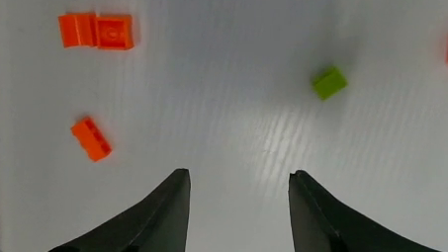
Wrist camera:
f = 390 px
Suppose the green lego near (327, 84) slid a tiny bit right within the picture. Would its on-screen distance from the orange lego near (90, 136) grow? Format: JSON
Answer: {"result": "yes"}
If the items were numbered upward starting from the bottom of the picture, which of the orange lego near (90, 136) or the green lego near (327, 84) gets the smaller number? Format: JSON
Answer: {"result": "the orange lego"}
Suppose the robot is aiming for the green lego near (327, 84) but is positioned above the orange lego near (90, 136) by mistake. To fix this, should it move right or left? Format: JSON
Answer: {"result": "right"}
